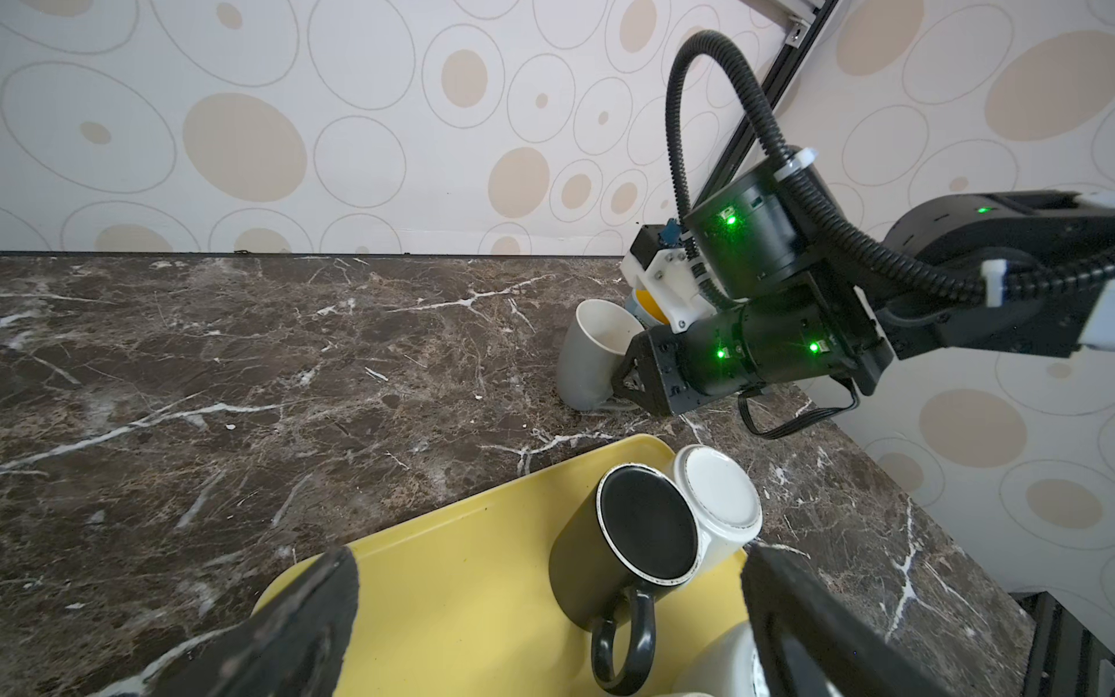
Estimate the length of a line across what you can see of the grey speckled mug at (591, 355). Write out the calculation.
Actual size ≈ 11.9 cm
Endpoints: (568, 405), (617, 304)
Size in the image = sqrt((617 - 568)^2 + (405 - 304)^2) = 112 px
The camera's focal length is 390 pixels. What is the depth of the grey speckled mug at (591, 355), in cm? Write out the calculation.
Depth = focal length * actual size / size in the image = 390 * 11.9 / 112 = 41.4 cm
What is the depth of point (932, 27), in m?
0.531
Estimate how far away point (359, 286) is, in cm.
47.3
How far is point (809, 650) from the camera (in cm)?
7.2
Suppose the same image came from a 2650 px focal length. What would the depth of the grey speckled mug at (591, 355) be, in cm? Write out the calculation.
Depth = focal length * actual size / size in the image = 2650 * 11.9 / 112 = 281.6 cm
